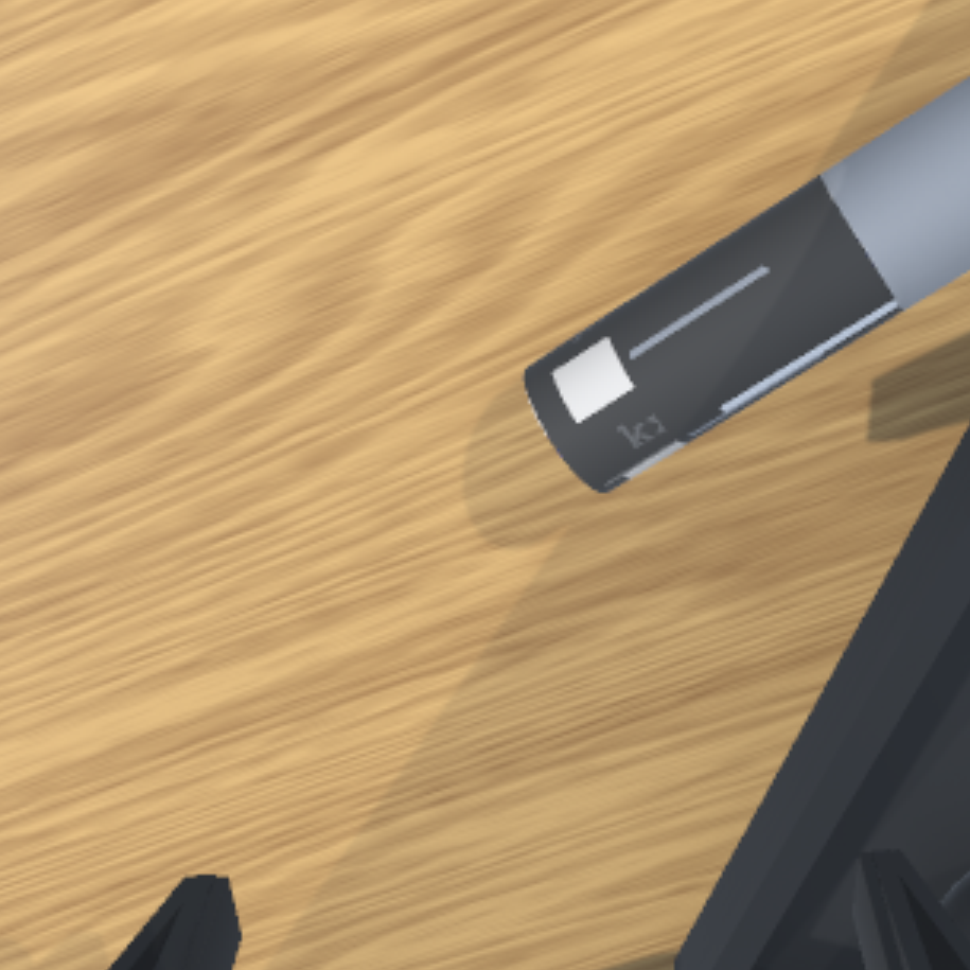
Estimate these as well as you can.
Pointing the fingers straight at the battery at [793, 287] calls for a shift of 32 millimeters to the right and 58 millimeters up.
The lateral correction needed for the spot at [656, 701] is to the right.
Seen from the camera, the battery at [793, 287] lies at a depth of 154 millimeters.
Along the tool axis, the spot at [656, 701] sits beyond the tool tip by 62 millimeters.
